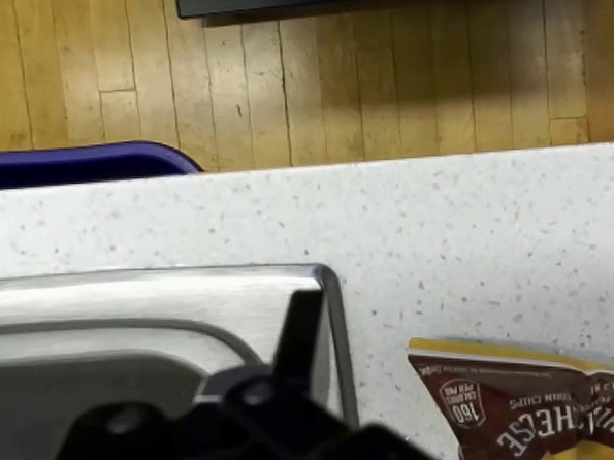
If you measured from the camera, would the spot at x=18, y=419 or the packet at x=547, y=403 be closer?
packet at x=547, y=403

Is the spot at x=136, y=47 farther from the camera than the spot at x=22, y=275, or is it the other way around?
spot at x=136, y=47

Please tell me the depth of the spot at x=56, y=72 as seen from the camera. Measure in cm.
124.1

